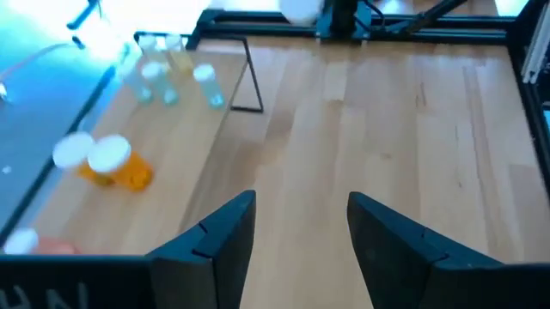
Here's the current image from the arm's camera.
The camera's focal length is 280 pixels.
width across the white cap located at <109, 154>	2 in
